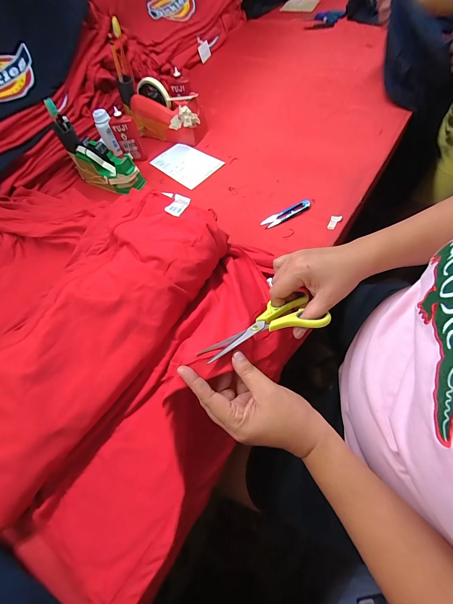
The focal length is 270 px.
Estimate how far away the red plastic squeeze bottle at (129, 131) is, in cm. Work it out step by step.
Edge pixels: (115, 106), (138, 161)
Real size: about 14.4 cm
Size in the image = sqrt((138 - 115)^2 + (161 - 106)^2) = 60 px
Depth = focal length * real size / size in the image = 270 * 14.4 / 60 = 64.8 cm
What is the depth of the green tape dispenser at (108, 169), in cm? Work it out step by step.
Edge pixels: (74, 162), (145, 179)
Real size: about 17.1 cm
Size in the image = sqrt((145 - 74)^2 + (179 - 162)^2) = 73 px
Depth = focal length * real size / size in the image = 270 * 17.1 / 73 = 63.2 cm
